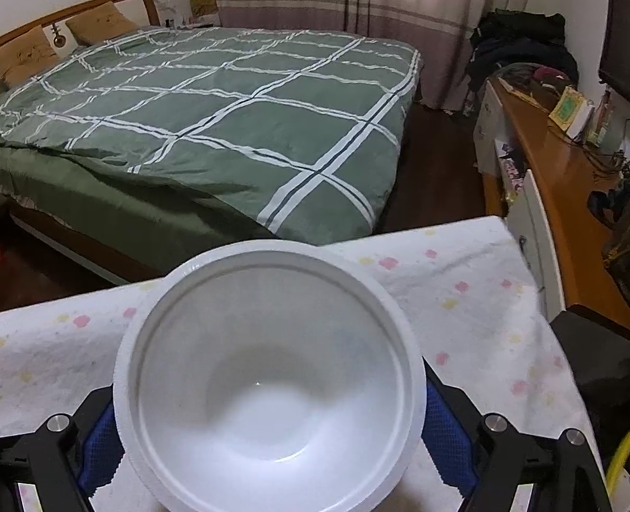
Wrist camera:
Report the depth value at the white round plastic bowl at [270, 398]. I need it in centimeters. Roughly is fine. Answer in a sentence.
The estimated depth of the white round plastic bowl at [270, 398] from the camera is 10 cm.
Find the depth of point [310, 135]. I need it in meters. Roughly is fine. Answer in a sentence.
Point [310, 135] has a depth from the camera of 0.69 m.
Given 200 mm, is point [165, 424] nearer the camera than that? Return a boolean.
true
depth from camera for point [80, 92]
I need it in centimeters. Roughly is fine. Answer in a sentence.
In this image, the depth of point [80, 92] is roughly 102 cm.
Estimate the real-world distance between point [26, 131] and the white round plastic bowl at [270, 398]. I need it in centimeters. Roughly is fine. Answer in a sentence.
From point [26, 131] to the white round plastic bowl at [270, 398] it is 136 cm.
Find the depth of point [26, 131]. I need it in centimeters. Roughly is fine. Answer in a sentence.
Relative to the camera, point [26, 131] sits at a depth of 79 cm.
